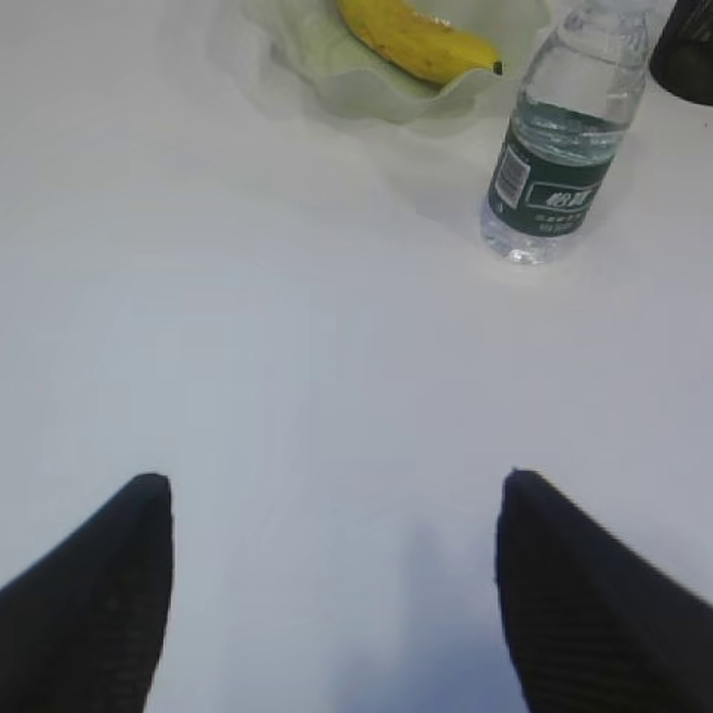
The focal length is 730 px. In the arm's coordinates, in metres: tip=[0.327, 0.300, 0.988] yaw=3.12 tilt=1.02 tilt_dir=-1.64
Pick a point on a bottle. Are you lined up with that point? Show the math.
Bottle: pixel (583, 85)
Going straight down, the gripper lands: below the picture
Gap right in the picture ≈ 0.129 m
Gap up in the picture ≈ 0.266 m
Picture right, in the arm's axes = (cos(yaw), sin(yaw)) = (cos(3.12), sin(3.12)) = (-1.000, 0.022)
Picture up, in the arm's axes = (-sin(yaw), cos(yaw)) = (-0.022, -1.000)
Move = gap right × picture right + gap up × picture up = 0.129 × (-1.000, 0.022) + 0.266 × (-0.022, -1.000) = (-0.135, -0.263) m
Goal = tip + move = (0.327, 0.300) + (-0.135, -0.263) = (0.192, 0.037) m
Distance to move = √((-0.135)² + (-0.263)²) = 0.296 m
Lined up (within 0.02 m)? 0.296 ≥ 0.02, so no
